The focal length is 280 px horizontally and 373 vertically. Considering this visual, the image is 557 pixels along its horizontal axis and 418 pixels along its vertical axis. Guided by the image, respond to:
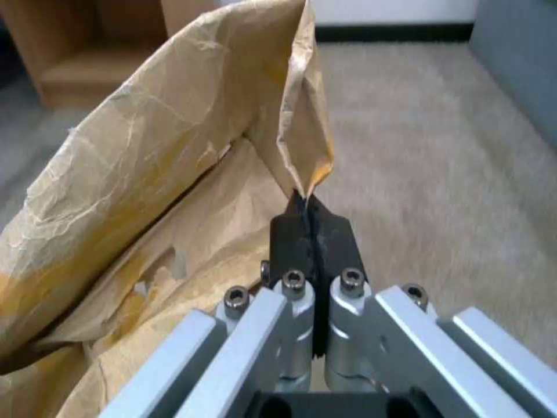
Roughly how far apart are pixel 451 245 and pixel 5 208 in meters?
0.778

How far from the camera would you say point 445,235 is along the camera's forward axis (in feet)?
1.468

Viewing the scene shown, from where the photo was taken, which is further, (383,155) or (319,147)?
(383,155)

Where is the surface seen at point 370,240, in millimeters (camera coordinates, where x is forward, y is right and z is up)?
(447, 144, -38)

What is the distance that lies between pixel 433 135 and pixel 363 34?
1.481 ft

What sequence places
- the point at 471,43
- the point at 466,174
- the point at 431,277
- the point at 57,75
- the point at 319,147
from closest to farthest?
the point at 319,147 < the point at 431,277 < the point at 466,174 < the point at 57,75 < the point at 471,43

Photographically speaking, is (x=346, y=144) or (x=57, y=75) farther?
(x=57, y=75)

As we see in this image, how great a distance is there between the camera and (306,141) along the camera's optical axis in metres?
0.136

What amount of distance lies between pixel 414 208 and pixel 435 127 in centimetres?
23.5

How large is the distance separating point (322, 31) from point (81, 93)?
72.6cm

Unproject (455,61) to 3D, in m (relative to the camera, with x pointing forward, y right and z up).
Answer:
(0.842, 0.528, 0.332)

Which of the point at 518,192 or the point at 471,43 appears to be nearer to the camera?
the point at 518,192

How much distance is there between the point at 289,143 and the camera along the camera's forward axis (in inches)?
5.34

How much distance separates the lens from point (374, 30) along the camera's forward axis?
92.8 centimetres

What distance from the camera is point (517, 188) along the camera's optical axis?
507 mm

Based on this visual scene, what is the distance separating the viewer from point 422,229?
456 mm

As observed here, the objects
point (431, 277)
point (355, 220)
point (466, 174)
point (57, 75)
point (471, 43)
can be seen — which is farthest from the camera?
point (471, 43)

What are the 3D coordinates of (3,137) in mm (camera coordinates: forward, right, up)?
(663, -650, 125)

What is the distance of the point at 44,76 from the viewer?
0.709 m

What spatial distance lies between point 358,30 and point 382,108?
353 mm

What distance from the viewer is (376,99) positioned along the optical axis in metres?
0.721

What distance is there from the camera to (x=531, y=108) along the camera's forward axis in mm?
625

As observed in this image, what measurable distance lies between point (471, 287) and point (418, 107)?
0.411 meters
